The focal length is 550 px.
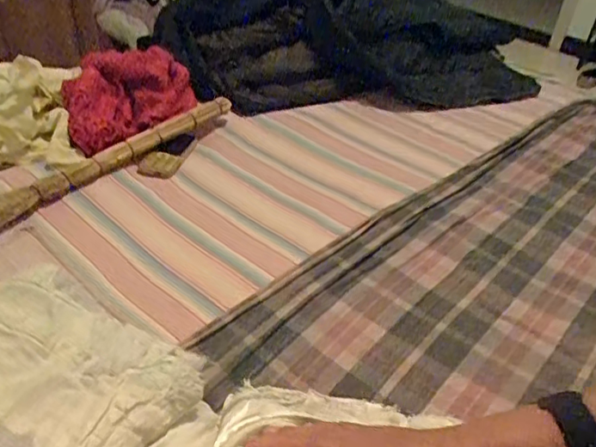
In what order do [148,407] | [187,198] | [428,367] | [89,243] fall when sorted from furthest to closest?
[187,198], [89,243], [428,367], [148,407]

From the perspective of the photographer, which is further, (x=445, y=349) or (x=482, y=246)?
(x=482, y=246)

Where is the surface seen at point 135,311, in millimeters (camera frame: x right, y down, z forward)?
(-200, 109, 676)

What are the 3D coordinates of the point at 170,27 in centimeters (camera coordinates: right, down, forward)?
(-24.9, -38.3, 107.4)

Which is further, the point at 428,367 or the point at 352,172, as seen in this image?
the point at 352,172

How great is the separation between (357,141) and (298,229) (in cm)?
28.5

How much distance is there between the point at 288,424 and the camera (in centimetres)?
46.0

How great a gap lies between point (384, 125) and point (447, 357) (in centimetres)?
55.0

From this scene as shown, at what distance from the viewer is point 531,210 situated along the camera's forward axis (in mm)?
918

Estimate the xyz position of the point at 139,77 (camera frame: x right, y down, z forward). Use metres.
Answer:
(-0.277, -0.255, 0.961)

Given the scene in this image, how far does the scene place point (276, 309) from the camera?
2.224 feet

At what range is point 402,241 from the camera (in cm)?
79.1

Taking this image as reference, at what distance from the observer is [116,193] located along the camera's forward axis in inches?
32.47

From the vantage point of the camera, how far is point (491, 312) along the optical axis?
71.3 centimetres

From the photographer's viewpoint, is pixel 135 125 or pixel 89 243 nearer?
pixel 89 243

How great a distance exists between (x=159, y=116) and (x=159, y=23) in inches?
10.39

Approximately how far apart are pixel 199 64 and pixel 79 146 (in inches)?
15.24

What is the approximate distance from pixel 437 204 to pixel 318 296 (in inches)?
11.82

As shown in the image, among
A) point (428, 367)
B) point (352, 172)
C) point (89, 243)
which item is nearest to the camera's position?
point (428, 367)

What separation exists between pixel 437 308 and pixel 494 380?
0.123 metres

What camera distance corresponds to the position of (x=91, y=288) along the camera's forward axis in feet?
2.303

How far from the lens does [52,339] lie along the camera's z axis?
504 millimetres

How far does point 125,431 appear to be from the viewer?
16.48 inches
